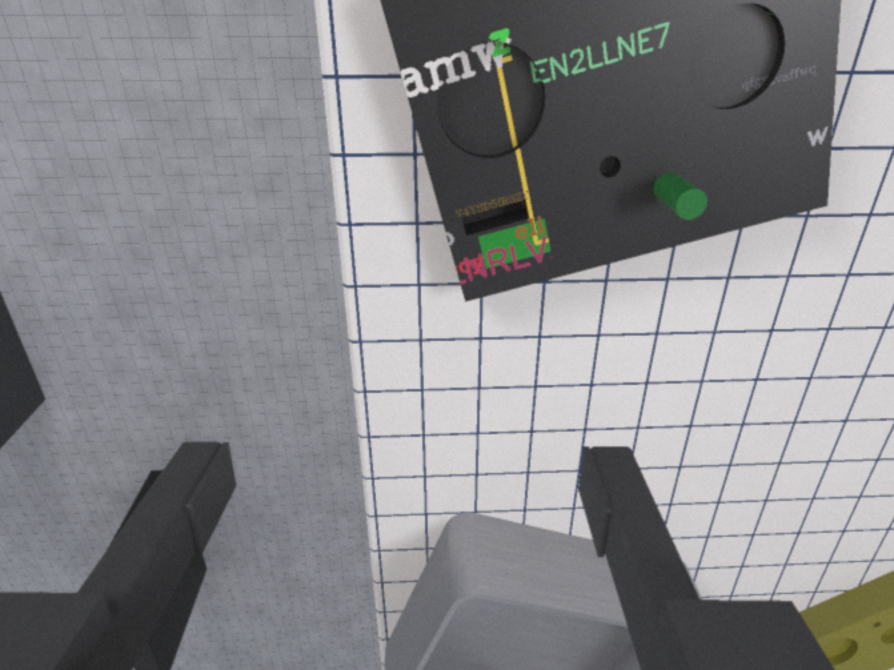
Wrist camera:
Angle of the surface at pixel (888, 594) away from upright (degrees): 0
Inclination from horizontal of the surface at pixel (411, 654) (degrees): 90
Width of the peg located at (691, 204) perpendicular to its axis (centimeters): 1.1
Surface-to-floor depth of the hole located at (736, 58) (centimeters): 0.5
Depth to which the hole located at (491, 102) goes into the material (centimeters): 0.6
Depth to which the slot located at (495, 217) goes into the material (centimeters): 1.4
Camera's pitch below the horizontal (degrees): 61
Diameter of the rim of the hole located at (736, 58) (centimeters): 3.3
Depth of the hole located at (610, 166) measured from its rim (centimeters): 0.7
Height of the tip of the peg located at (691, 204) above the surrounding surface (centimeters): 2.3
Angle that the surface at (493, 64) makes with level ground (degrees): 0
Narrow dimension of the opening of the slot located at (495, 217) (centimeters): 0.8
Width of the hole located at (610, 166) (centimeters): 0.8
